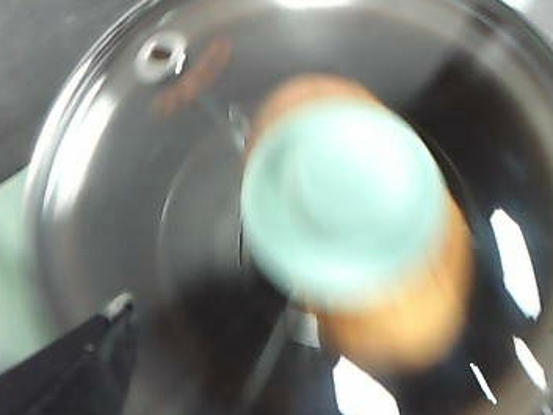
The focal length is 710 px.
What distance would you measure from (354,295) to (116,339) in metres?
0.07

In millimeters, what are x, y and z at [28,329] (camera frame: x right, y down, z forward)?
(-80, 39, 247)

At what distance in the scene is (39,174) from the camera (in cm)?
19.3

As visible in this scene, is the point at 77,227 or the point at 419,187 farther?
the point at 77,227

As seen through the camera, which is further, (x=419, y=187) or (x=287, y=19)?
(x=287, y=19)

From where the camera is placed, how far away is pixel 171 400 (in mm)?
199

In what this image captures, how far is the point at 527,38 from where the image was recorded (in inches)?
8.07

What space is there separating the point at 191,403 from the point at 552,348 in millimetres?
101

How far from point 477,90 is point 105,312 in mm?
146

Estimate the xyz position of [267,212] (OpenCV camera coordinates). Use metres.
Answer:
(-0.002, 0.001, 0.169)

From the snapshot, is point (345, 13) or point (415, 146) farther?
point (345, 13)

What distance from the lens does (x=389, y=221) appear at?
0.528 ft

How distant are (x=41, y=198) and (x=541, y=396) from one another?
0.14 m

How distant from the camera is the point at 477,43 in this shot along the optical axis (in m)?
0.21

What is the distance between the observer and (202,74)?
0.694 feet

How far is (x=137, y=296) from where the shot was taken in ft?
0.68

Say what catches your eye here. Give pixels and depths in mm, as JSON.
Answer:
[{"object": "potato", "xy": [406, 298], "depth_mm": 200}]

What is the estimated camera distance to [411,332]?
208 millimetres
